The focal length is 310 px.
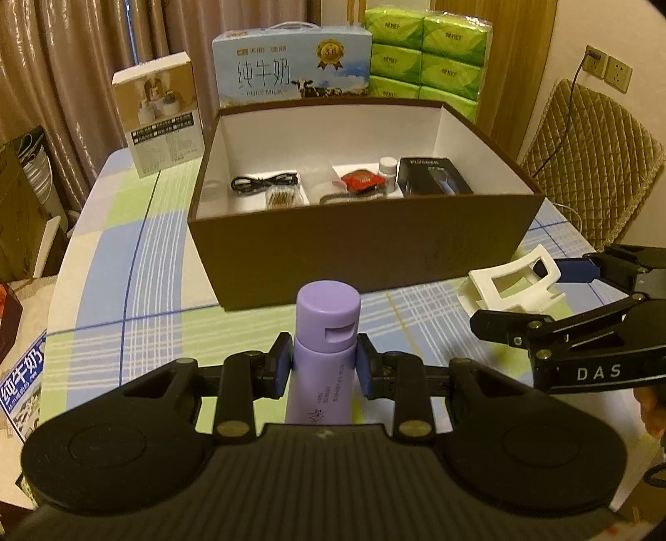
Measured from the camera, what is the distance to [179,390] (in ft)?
0.245

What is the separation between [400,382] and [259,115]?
0.402 m

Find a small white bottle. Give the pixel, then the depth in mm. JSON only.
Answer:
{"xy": [386, 168], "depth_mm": 400}

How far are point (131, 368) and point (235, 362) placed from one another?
0.772 ft

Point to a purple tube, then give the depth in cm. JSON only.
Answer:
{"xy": [327, 333], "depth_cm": 12.5}

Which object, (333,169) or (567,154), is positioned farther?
(567,154)

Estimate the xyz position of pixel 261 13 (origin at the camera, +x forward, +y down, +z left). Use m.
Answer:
(0.992, -1.087, 0.277)

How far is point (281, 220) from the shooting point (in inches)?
8.95

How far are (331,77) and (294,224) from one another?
383 mm

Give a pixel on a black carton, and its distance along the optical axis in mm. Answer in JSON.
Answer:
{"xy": [433, 177], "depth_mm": 385}

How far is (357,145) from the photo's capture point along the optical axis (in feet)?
1.480

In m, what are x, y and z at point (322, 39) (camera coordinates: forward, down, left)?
(0.415, -0.375, 0.006)

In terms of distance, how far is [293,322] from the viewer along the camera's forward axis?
29.9 centimetres

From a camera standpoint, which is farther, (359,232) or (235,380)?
(359,232)

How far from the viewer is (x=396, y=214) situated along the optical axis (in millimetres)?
243

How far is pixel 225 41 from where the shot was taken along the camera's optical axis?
39.5 cm

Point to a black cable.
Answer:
(264,182)

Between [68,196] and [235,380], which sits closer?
[235,380]

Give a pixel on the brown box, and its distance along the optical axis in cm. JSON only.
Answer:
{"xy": [362, 254], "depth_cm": 27.3}

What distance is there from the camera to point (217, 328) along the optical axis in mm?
290

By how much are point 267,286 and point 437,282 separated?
186 millimetres

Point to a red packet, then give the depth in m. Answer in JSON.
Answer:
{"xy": [361, 182], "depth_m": 0.398}

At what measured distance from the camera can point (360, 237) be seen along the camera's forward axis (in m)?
0.256
